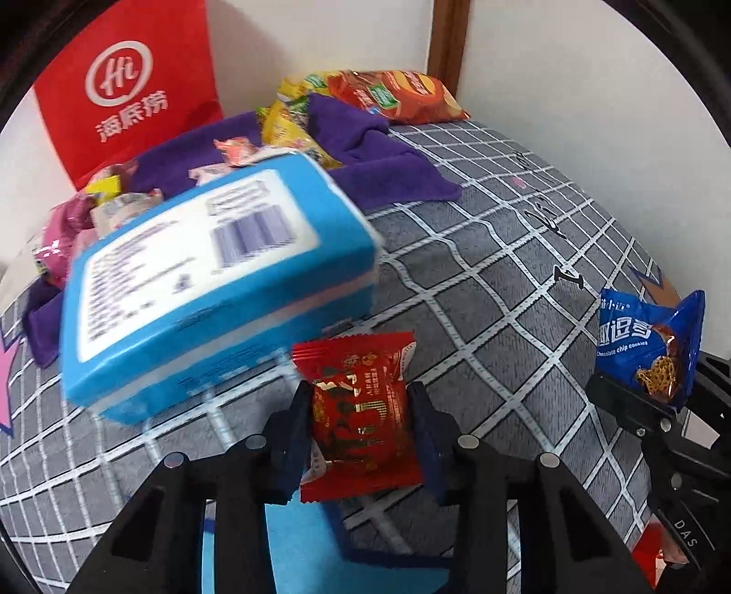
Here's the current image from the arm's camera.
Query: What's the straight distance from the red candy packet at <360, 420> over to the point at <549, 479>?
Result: Roughly 69 mm
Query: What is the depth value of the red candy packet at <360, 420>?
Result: Roughly 99 mm
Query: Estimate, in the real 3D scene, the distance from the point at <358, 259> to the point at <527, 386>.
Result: Roughly 109 mm
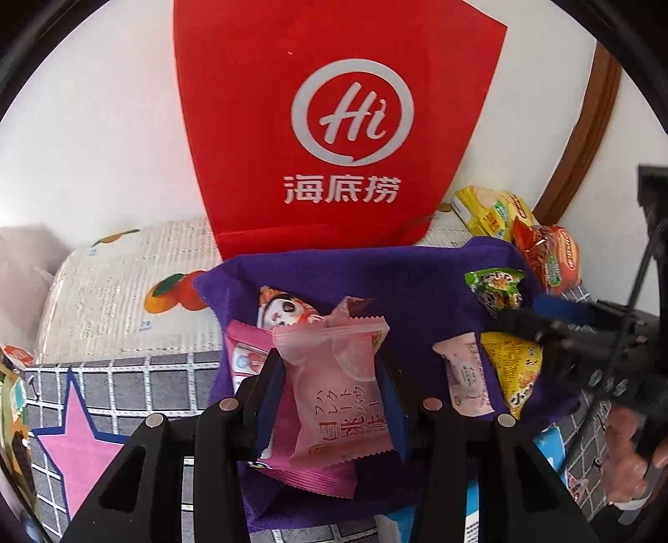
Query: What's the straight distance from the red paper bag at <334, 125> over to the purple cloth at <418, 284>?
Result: Roughly 171 mm
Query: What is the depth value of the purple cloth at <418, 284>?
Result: Roughly 251 mm
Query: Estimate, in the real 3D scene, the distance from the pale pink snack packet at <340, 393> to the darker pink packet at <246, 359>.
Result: Roughly 58 mm
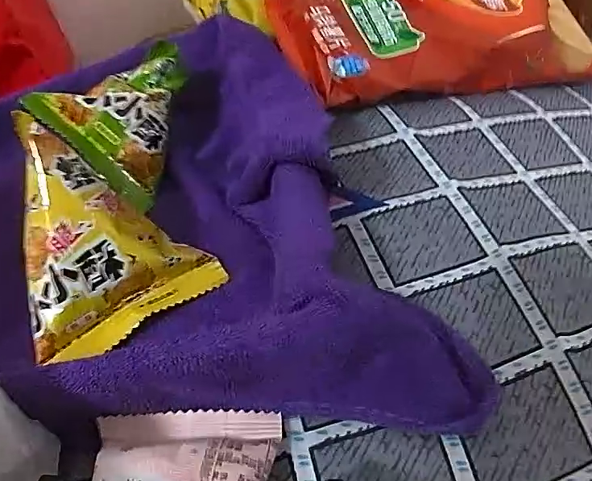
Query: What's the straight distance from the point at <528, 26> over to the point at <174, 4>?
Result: Roughly 277 mm
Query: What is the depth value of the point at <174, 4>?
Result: Roughly 380 mm
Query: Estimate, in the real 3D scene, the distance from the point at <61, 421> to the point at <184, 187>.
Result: Roughly 113 mm
